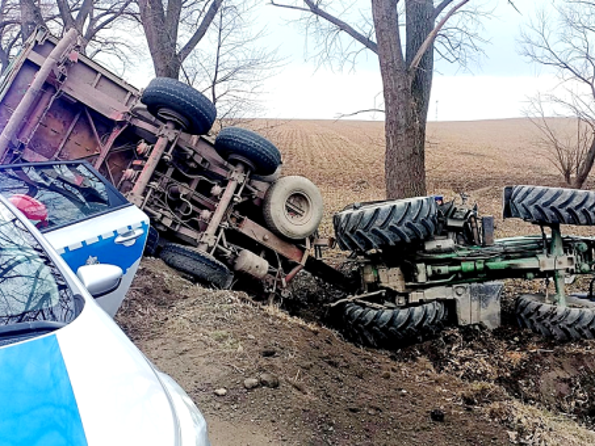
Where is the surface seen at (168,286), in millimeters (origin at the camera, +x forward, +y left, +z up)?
(6183, 1175, -583)

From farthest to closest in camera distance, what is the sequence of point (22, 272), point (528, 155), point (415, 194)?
point (528, 155)
point (415, 194)
point (22, 272)

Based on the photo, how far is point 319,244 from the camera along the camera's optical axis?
7877 millimetres

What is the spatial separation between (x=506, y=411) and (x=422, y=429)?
0.70 meters

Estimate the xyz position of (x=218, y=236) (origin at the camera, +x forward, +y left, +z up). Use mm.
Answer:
(7079, 827, -145)

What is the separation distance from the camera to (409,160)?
10145 mm

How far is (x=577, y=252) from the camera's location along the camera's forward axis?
678cm

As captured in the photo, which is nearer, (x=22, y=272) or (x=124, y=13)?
(x=22, y=272)

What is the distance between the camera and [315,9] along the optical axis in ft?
37.9

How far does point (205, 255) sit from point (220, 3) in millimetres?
9882

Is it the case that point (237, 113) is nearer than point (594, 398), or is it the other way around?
point (594, 398)

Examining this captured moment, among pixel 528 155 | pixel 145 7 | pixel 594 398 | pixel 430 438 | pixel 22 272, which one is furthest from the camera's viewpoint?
pixel 528 155

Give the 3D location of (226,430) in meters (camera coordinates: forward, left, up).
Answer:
(3.68, 0.39, -1.14)

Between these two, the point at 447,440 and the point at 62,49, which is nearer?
the point at 447,440

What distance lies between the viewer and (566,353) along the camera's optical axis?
602cm

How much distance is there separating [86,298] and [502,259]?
493cm

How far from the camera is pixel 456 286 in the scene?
656cm

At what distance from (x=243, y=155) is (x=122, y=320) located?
8.43 feet

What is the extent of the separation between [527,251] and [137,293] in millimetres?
3852

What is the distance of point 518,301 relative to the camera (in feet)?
22.2

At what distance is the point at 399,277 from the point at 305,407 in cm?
280

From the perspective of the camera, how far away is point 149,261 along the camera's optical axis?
6641 millimetres

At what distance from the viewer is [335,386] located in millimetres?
4602
